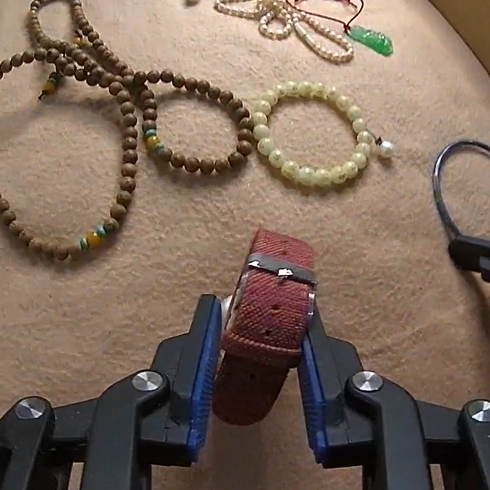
For it to be horizontally centred in the picture, the green pendant would have to travel to the left.
From the camera's view, relative to the green pendant, the red watch is on the left.
Compared with the red watch, the green pendant is, in distance from the camera, farther.
The answer for where the green pendant is vertically in the image relative to the red watch is up.
